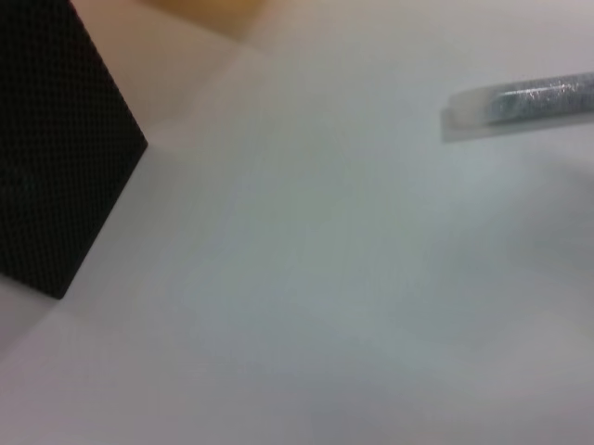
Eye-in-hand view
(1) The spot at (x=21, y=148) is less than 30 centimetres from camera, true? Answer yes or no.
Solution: yes
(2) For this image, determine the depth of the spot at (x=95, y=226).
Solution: 21.4 centimetres
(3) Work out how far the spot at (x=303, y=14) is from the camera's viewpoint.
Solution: 25.5 centimetres
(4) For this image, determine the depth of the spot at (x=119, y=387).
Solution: 20.2 centimetres
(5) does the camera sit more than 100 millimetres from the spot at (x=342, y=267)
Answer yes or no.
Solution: yes
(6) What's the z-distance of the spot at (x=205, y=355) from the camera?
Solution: 20.5 centimetres
